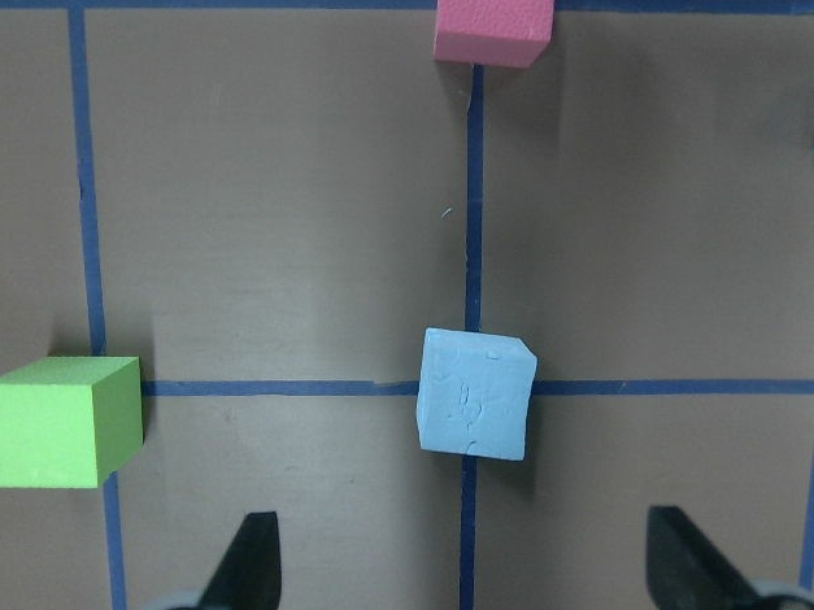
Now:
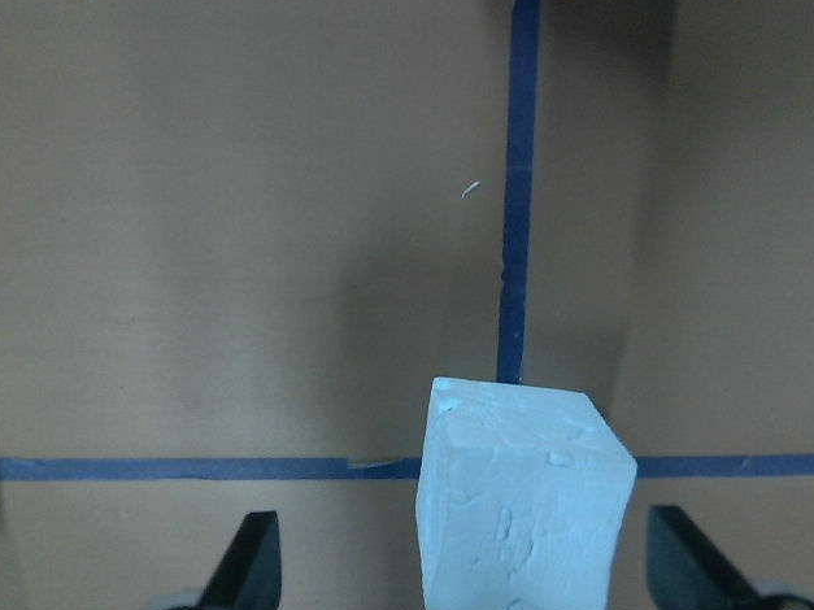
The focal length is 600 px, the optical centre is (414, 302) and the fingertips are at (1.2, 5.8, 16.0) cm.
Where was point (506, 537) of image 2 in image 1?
[466, 401]
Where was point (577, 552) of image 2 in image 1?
[506, 411]
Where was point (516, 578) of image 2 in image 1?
[472, 427]
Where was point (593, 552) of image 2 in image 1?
[515, 411]
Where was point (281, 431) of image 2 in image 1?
[333, 363]
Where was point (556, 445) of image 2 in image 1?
[492, 349]
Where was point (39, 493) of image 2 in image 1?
[180, 404]
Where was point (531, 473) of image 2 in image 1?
[478, 363]
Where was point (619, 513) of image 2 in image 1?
[528, 388]
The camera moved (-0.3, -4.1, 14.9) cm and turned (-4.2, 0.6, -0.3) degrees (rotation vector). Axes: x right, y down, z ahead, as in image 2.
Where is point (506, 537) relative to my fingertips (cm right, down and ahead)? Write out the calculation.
Same point in image 1: (466, 401)
Lens distortion: small
With the camera's turn undone = (466, 401) rotated by (4.2, -0.6, 0.3) degrees = (459, 356)
Disparity in y = 356 - 537 = -181 px
Pixels from centre = 356 - 302 = 54 px
Depth = (focal length * move down - pixels from centre * move ahead) / disparity = (600 * (-4.1) - 54 * 14.9) / (-181) = (-2460 - 804.6) / (-181) = -3264.6 / (-181) = 18.0 cm
Right of the camera = (x - centre x) * depth / focal length = (506 - 414) * 18.0 / 600 = 2.8 cm
Down from the camera = (y - centre y) * depth / focal length = (537 - 302) * 18.0 / 600 = 7.0 cm
Offset = (right, down, depth) - fingertips = (2.8, 7.0, 18.0) - (1.2, 5.8, 16.0) = (1.6, 1.2, 2.0) cm
Between the fingers? no
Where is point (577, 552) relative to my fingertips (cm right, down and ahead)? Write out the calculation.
Same point in image 1: (506, 411)
Lens distortion: small
With the camera's turn undone = (506, 411) rotated by (4.2, -0.6, 0.3) degrees = (498, 366)
Disparity in y = 366 - 552 = -186 px
Pixels from centre = 366 - 302 = 64 px
Depth = (focal length * move down - pixels from centre * move ahead) / disparity = (600 * (-4.1) - 64 * 14.9) / (-186) = (-2460 - 953.6) / (-186) = -3413.6 / (-186) = 18.4 cm
Right of the camera = (x - centre x) * depth / focal length = (577 - 414) * 18.4 / 600 = 5.0 cm
Down from the camera = (y - centre y) * depth / focal length = (552 - 302) * 18.4 / 600 = 7.7 cm
Offset = (right, down, depth) - fingertips = (5.0, 7.7, 18.4) - (1.2, 5.8, 16.0) = (3.8, 1.9, 2.4) cm
Between the fingers? no
